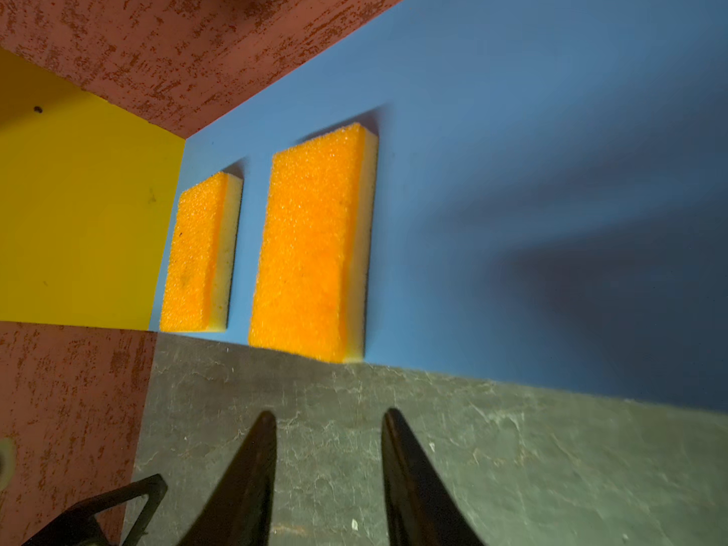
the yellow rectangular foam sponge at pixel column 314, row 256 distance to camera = 18 cm
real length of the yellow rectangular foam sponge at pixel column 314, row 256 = 11 cm
